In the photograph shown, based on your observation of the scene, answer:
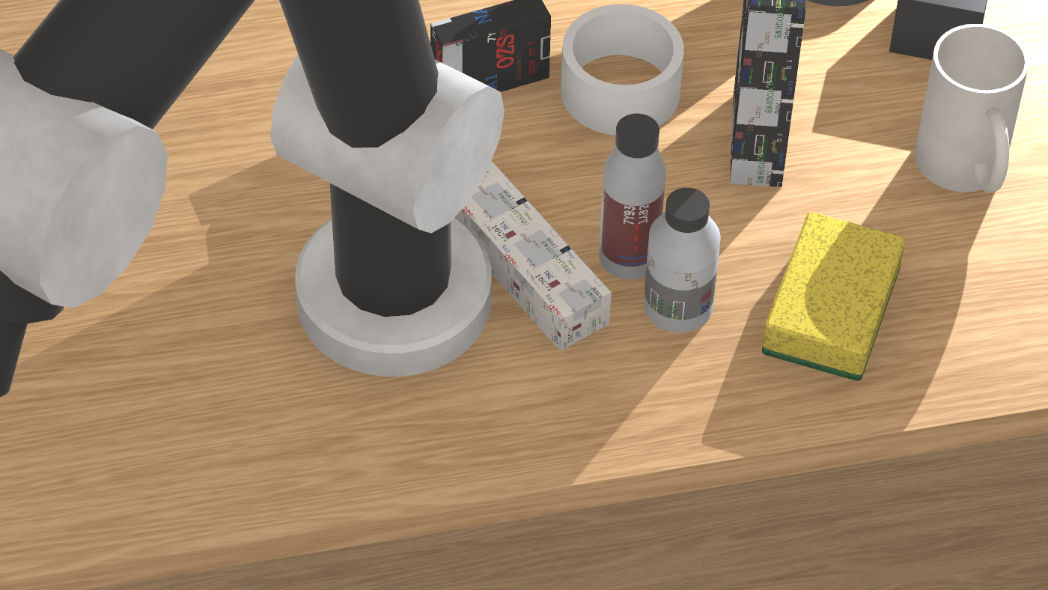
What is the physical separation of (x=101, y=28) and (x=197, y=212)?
57.9 cm

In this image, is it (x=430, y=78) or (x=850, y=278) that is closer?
(x=430, y=78)

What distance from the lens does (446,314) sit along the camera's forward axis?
191.8 cm

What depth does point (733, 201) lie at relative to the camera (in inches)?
80.01

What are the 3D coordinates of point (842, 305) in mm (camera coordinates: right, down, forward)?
(224, 7, 1929)

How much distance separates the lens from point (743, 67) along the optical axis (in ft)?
6.373

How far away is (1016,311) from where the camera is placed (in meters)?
1.971

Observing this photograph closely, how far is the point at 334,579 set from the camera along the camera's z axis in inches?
102.59

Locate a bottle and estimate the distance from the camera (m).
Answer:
(631, 196), 1.912 m

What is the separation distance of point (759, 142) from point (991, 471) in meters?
0.800

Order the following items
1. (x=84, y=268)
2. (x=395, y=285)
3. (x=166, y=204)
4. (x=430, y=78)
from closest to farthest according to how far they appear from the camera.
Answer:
1. (x=84, y=268)
2. (x=430, y=78)
3. (x=395, y=285)
4. (x=166, y=204)

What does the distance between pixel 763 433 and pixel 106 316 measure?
1.556 feet

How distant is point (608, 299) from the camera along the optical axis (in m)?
1.933

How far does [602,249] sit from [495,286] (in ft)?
0.268

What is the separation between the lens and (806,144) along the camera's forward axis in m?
2.068

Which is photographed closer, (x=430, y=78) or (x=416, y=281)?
(x=430, y=78)

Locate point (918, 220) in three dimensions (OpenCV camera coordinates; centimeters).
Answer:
(29.1, -5.5, 202.3)

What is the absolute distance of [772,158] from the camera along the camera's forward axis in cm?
201.6
